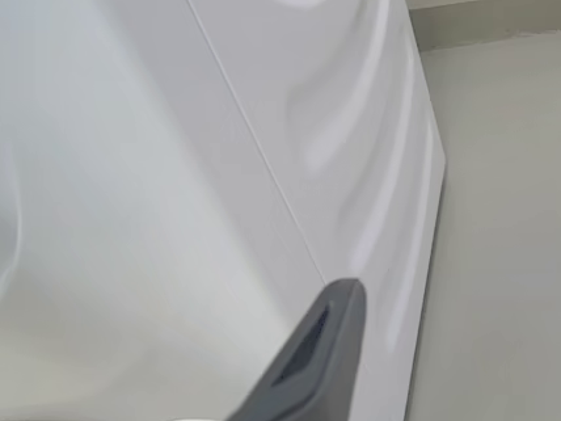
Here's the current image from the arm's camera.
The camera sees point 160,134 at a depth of 30 cm.
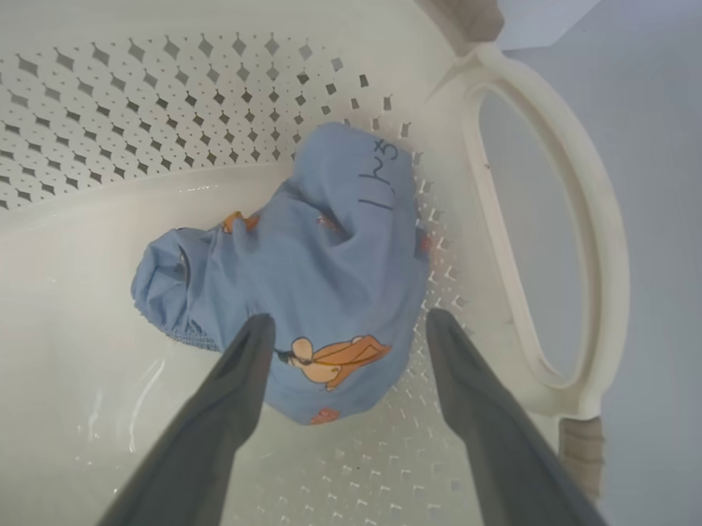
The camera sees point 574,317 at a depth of 26 cm.
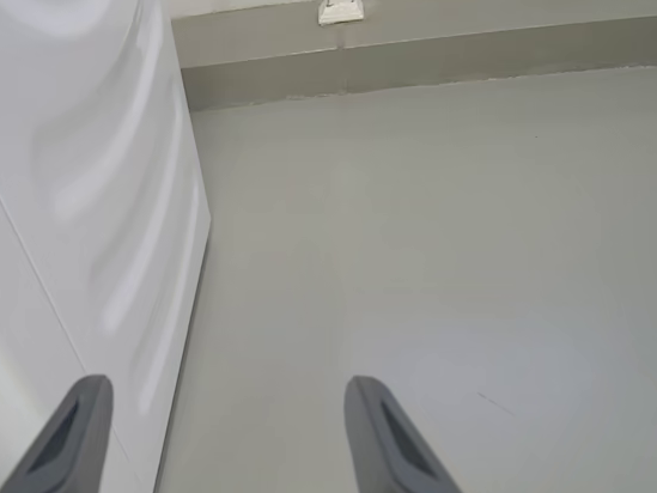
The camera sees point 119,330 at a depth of 39 cm.
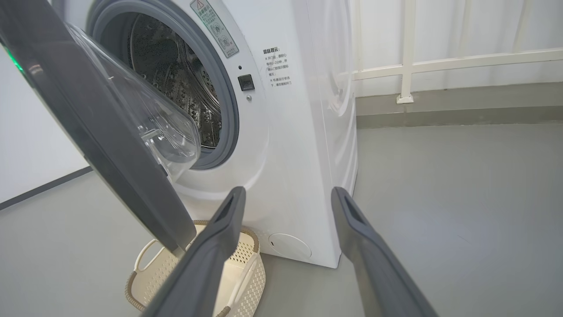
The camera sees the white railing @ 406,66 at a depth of 93 cm.
